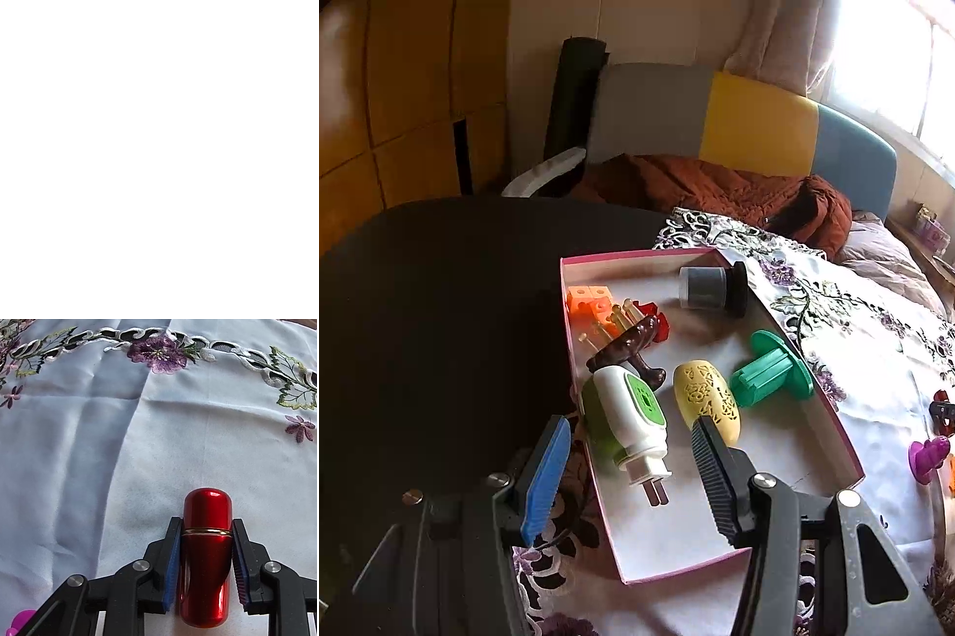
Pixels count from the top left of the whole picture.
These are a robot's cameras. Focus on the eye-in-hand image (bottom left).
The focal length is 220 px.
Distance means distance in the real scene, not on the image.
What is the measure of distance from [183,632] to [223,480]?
97 mm

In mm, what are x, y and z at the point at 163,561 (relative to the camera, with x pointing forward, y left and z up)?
(84, -1, -34)

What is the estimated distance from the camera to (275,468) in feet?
0.445

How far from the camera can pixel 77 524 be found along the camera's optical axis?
0.413ft

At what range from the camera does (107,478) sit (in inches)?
5.39

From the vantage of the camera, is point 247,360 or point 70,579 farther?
point 247,360

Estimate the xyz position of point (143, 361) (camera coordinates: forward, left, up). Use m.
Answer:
(0.178, 0.018, 0.104)

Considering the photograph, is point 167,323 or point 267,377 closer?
point 267,377

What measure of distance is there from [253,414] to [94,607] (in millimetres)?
162

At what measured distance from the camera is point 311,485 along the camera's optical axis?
0.129 metres

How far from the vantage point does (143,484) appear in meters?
0.134

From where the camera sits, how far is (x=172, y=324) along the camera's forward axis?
20.1 centimetres

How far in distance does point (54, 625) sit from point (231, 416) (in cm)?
16.4

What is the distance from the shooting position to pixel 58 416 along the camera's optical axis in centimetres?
15.7

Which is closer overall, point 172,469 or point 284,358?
point 172,469

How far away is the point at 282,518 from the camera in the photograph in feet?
0.400

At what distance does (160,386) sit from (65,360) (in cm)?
10.9
